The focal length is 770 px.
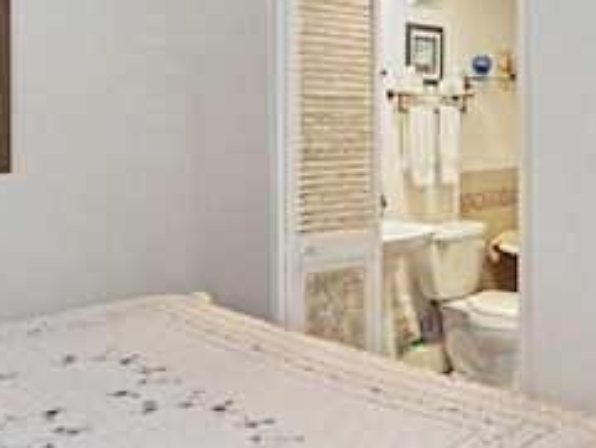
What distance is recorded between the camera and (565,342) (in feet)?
6.98

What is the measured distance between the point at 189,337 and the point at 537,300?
0.97m

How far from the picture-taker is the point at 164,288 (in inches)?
109

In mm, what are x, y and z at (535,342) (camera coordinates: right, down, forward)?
(685, 335, 2204)

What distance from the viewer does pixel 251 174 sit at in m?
2.99

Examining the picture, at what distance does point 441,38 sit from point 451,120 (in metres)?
0.44

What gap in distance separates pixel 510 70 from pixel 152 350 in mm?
2721

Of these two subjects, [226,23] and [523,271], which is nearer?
[523,271]

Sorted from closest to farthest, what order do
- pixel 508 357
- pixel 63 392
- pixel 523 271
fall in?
pixel 63 392
pixel 523 271
pixel 508 357

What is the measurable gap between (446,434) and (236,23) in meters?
1.94

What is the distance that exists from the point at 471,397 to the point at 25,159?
5.03ft

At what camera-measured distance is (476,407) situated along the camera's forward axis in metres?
1.48

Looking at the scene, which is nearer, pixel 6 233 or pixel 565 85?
pixel 565 85

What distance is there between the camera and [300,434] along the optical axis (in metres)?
1.42

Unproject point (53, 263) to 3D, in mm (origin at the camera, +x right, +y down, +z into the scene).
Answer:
(-736, 108, 2492)

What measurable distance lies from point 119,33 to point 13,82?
39 cm

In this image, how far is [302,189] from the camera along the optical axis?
2584 mm

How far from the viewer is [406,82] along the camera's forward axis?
358 centimetres

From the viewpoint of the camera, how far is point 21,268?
2430mm

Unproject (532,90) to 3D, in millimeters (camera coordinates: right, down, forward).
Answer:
(667, -378, 2097)

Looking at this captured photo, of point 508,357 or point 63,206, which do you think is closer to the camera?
point 63,206

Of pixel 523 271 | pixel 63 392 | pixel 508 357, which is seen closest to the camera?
pixel 63 392

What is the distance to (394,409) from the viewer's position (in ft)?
4.93
